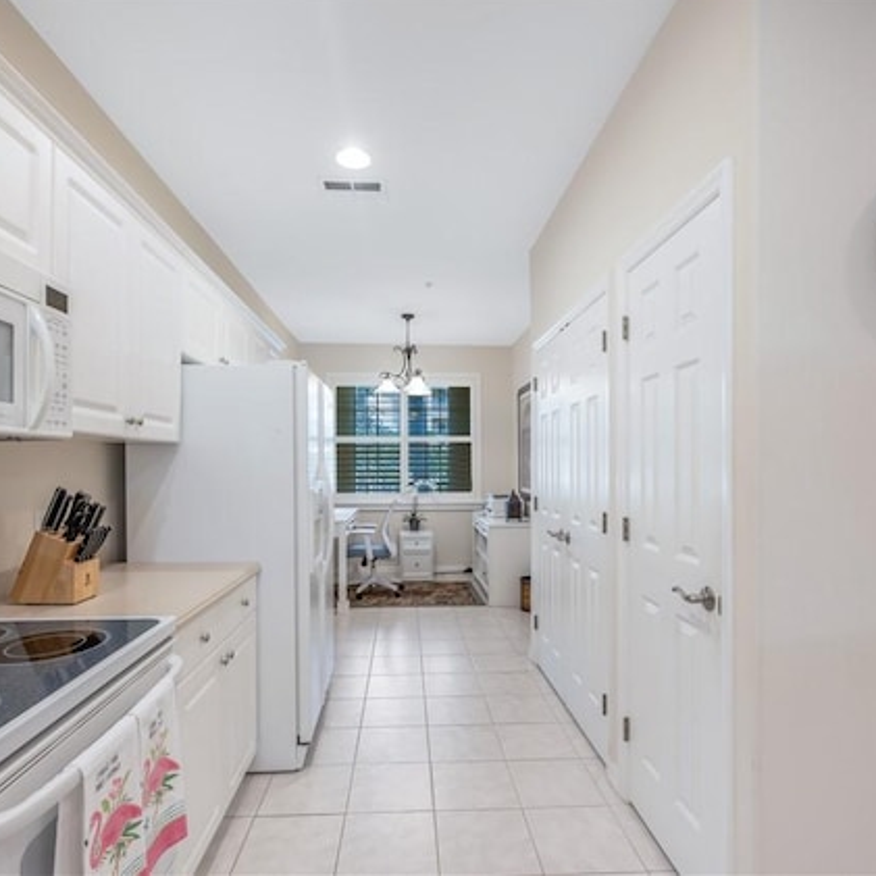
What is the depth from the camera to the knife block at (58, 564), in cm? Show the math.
Opposite edges: (13, 583), (99, 583)
Real size across the view ≈ 27.3 cm
Apparent size = 99 - 13 = 86 px
Focal length ≈ 570 px
Depth = focal length * real size / apparent size = 570 * 27.3 / 86 = 180.9 cm
